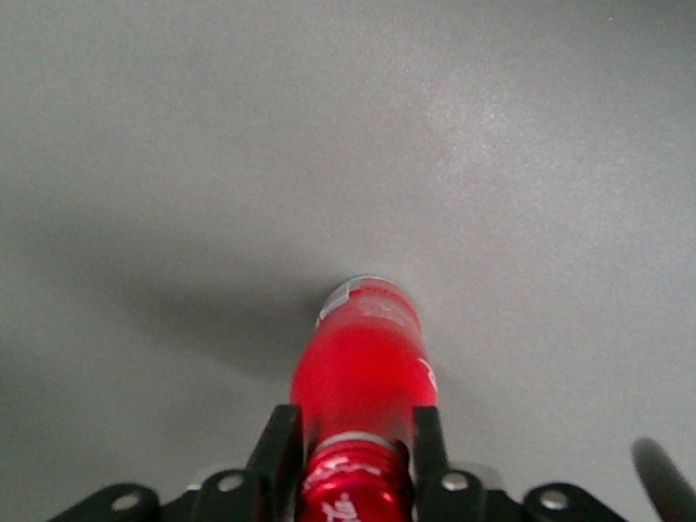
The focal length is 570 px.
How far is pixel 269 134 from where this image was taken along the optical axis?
29.4 centimetres

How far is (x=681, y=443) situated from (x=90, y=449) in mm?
328

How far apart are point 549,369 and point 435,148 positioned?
0.136 meters

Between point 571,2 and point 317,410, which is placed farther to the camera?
point 571,2

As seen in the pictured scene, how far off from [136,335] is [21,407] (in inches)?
2.90

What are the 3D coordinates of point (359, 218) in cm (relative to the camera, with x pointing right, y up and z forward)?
(0.6, 2.2, 29.9)

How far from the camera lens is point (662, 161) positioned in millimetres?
292

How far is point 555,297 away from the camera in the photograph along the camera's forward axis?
30.3 cm

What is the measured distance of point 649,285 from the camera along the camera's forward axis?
302 mm

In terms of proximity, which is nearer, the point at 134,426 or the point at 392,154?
the point at 392,154

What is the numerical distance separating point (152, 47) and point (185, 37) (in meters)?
0.017

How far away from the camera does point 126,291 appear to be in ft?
1.000

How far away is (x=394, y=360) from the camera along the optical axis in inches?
6.91

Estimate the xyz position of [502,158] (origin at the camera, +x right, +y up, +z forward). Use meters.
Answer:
(0.081, 0.054, 0.294)

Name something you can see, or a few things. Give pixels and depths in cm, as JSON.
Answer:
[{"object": "slim red coke bottle", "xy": [359, 395], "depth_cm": 15.4}]

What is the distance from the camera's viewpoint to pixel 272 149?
29.5cm

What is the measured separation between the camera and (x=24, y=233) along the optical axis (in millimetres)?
301
